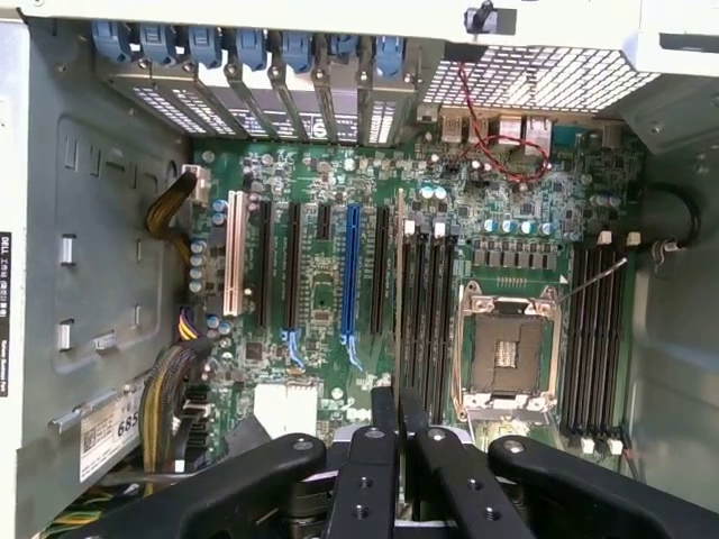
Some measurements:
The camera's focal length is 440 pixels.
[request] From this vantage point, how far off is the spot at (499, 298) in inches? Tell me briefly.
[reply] 12.4 inches, roughly.
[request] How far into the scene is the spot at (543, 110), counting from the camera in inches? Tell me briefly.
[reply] Close to 10.8 inches.
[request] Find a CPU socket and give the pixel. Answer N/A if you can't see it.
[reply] (506, 348)
